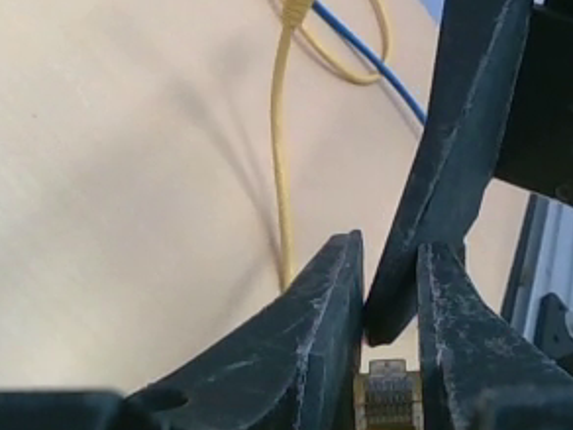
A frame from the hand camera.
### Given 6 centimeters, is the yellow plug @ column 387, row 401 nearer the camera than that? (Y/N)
N.

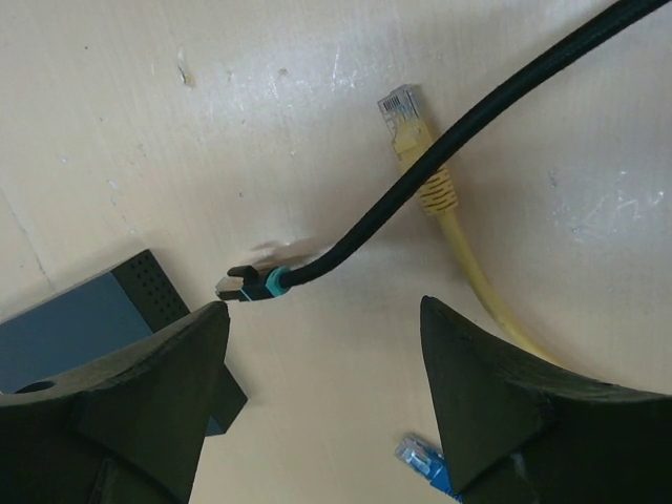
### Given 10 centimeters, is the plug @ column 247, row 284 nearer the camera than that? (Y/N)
N.

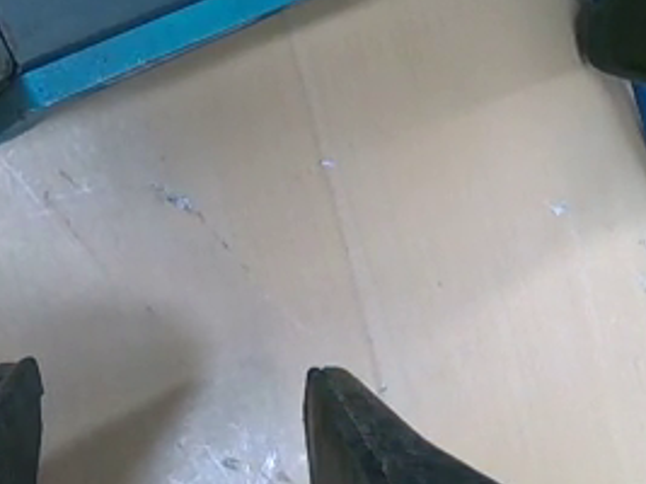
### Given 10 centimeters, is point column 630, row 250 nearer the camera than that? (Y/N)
N.

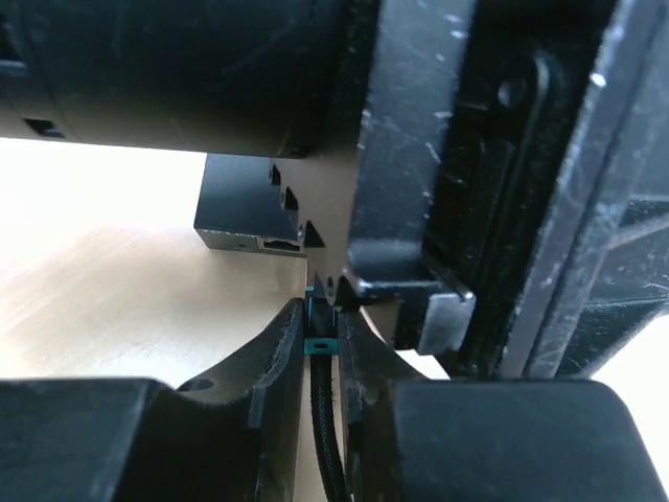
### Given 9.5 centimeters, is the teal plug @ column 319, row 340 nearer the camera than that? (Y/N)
N.

